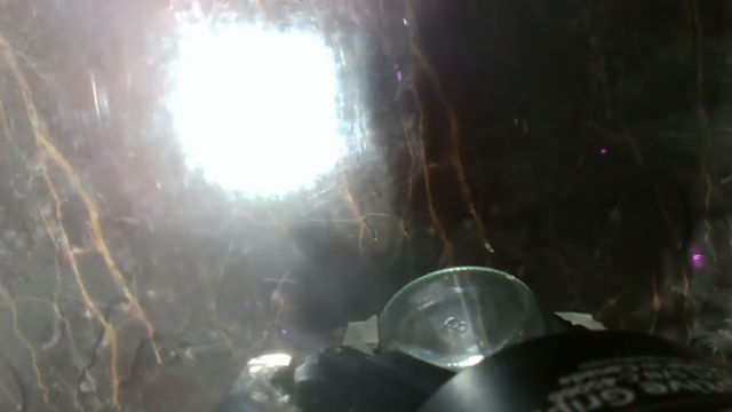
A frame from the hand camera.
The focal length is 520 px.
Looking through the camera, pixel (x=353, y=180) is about 8.3 inches away.
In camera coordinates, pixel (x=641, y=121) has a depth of 8.3 inches.
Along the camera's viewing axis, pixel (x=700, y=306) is 9.2 inches out.
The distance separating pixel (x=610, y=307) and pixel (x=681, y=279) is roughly 1.3 inches.
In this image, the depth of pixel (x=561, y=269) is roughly 8.9 inches.
